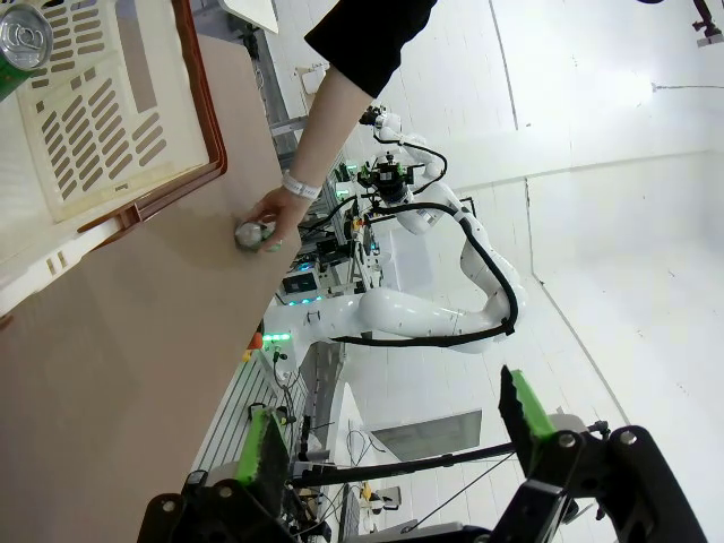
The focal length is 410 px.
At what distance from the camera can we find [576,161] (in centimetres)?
344.9

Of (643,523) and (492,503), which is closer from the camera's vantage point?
(643,523)

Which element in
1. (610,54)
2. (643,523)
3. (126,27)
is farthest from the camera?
(610,54)

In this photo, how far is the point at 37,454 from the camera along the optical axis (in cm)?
24.6

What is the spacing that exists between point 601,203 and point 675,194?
1011 millimetres

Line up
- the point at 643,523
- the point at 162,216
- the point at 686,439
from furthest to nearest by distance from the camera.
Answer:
the point at 686,439
the point at 162,216
the point at 643,523

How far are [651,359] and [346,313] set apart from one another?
2957mm

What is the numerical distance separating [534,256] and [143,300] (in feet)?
13.31

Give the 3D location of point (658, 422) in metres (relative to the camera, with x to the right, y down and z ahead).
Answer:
(2.060, 0.929, 2.298)

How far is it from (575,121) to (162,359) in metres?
3.92

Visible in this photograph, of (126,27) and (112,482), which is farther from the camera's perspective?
(112,482)

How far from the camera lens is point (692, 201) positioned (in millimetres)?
3503

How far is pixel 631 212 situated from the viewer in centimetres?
364.4

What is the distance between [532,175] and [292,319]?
128.27 inches

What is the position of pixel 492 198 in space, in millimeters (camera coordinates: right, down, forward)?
(1168, -891, 3699)

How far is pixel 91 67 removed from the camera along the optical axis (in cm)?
25.4

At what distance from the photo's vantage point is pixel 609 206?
143.39 inches

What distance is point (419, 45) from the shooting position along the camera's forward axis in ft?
10.00

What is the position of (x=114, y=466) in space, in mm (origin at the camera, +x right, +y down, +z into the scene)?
(-265, 182, 340)

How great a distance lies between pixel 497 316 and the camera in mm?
956

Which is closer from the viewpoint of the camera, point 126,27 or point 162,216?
point 126,27

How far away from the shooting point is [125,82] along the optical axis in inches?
10.40

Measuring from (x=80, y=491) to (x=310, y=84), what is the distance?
248.4cm
